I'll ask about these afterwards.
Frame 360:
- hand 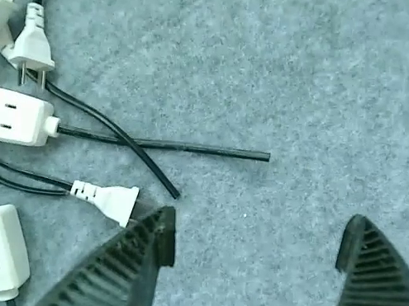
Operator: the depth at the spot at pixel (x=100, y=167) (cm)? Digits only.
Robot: 23.1
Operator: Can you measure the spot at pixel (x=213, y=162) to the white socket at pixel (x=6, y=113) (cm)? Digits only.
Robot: 12.3
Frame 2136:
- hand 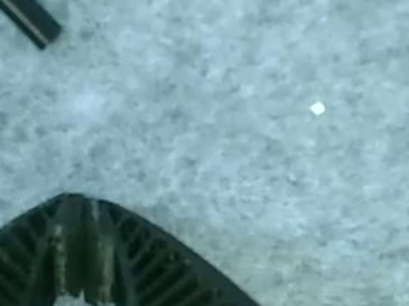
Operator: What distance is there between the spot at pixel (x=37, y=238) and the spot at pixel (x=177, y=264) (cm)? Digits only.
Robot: 2.3
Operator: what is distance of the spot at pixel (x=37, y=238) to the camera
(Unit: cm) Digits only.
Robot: 10.4
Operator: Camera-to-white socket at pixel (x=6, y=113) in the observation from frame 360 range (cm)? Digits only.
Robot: 21.4
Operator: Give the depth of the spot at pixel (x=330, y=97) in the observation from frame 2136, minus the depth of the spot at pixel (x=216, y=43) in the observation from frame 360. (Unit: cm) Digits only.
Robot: -12.5
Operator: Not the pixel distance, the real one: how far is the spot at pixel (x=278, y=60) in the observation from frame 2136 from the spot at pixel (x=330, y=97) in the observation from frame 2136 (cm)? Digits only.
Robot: 1.1
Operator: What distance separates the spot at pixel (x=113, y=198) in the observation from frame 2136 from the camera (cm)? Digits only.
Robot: 11.3
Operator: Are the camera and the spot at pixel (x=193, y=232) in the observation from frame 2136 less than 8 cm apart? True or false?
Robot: false
